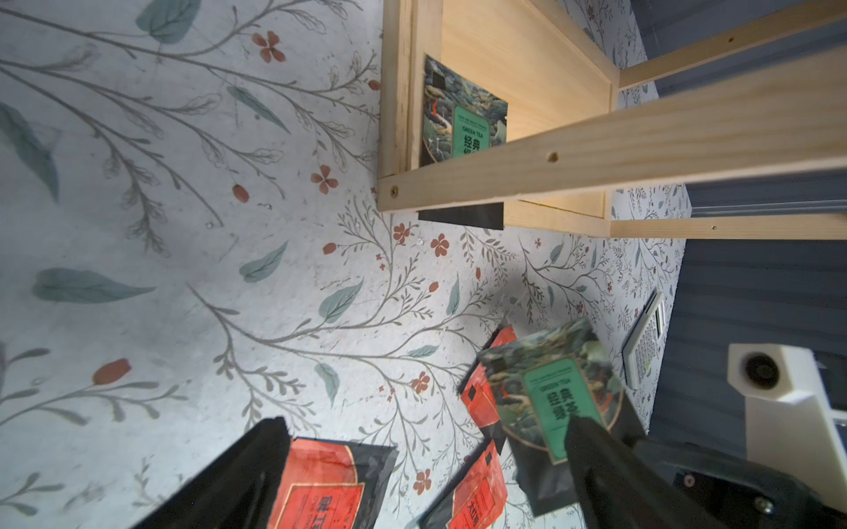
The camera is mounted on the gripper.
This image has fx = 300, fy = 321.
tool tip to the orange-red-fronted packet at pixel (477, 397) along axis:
11 cm
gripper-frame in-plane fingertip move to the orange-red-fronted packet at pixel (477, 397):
5 cm to the right, 12 cm down
